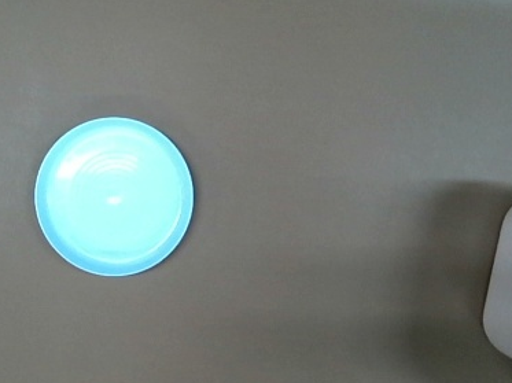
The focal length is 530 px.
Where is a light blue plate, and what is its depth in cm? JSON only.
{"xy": [113, 186], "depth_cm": 63.2}
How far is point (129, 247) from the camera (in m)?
0.635
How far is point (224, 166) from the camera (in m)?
0.637
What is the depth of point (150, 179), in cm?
63.2
